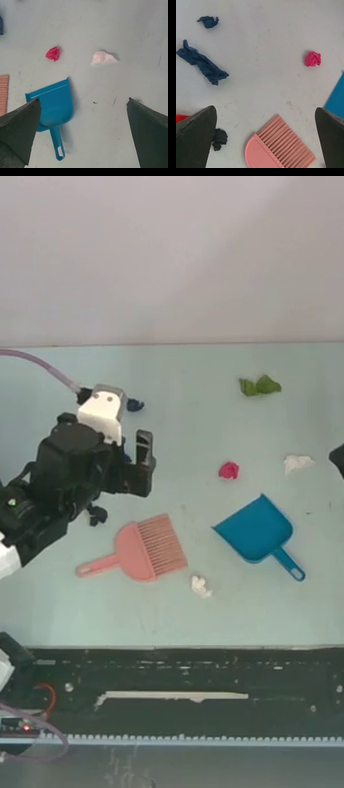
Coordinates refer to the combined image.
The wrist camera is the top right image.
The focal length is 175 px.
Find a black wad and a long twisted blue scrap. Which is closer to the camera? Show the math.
Black wad: at (219, 138), depth ≈ 34.0 cm
Long twisted blue scrap: at (201, 62), depth ≈ 38.2 cm
Depths: 34.0 < 38.2
Closer: black wad
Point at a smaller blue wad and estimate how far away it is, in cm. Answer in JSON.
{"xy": [208, 21], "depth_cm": 41.2}
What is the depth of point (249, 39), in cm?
41.8
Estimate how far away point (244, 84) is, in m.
0.387
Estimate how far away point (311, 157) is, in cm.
35.3
